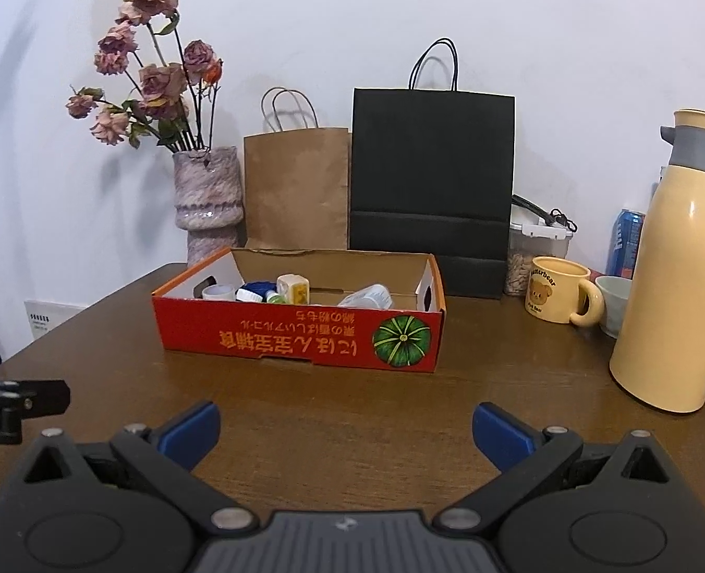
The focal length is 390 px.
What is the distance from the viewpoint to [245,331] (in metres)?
0.409

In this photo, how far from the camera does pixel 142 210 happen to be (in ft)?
2.686

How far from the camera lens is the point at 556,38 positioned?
54.4cm

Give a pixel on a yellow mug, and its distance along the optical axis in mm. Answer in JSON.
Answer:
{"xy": [558, 291], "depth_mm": 505}

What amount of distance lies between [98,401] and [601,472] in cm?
42.3

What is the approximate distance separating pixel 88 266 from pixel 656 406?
123.8 centimetres

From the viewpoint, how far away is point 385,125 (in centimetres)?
56.9

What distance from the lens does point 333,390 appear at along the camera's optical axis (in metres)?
0.369

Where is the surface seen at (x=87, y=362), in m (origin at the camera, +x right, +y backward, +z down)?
(-0.333, -0.397, 0.090)

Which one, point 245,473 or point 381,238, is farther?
point 381,238

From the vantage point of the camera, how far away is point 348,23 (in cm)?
61.0

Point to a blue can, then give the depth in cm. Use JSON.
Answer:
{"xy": [623, 242], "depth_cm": 59.9}

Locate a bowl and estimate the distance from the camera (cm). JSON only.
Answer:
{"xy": [616, 299], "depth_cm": 44.5}

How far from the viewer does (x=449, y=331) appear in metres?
0.495

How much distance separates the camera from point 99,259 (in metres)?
0.892

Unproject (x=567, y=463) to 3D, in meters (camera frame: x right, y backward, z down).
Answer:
(0.049, -0.070, 0.039)

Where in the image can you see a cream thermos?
(686, 281)

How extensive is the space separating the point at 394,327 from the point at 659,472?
0.326 metres

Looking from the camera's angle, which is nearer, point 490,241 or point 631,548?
point 631,548

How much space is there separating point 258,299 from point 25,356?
0.367 metres
